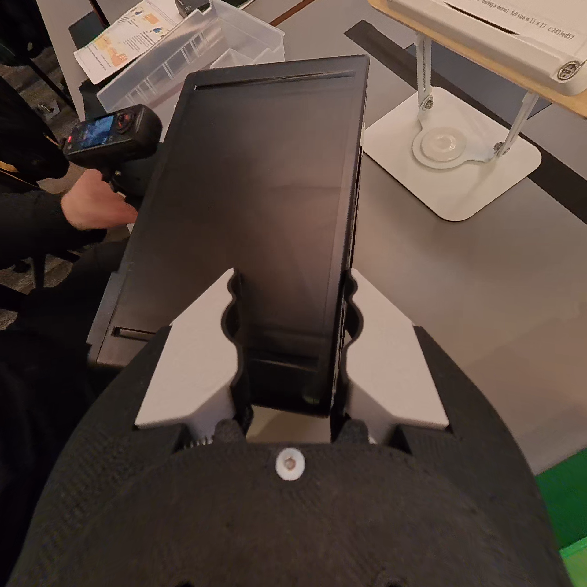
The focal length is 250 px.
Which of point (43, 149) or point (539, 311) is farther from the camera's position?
point (43, 149)

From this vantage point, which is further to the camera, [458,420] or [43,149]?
[43,149]

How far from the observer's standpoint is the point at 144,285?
159mm

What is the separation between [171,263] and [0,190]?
51.49 inches

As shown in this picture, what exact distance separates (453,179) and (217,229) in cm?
37.5

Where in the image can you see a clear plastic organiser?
(190,63)

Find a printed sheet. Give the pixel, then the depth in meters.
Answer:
(127,41), 0.573 meters

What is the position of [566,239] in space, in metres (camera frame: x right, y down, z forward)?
(0.350, -0.069, 0.316)

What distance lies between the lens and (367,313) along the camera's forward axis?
0.097 m

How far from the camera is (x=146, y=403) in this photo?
64mm

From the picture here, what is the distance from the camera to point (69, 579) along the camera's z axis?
3.6 cm

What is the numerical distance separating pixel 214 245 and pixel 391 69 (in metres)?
0.531

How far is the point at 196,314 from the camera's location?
0.312 feet

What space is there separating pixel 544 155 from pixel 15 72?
3757 mm

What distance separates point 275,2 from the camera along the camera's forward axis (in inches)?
22.49

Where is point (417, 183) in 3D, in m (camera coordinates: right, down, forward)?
(0.189, -0.168, 0.376)

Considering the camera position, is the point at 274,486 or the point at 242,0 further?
the point at 242,0

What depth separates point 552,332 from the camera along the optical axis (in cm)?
29.2

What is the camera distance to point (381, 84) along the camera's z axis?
0.447m
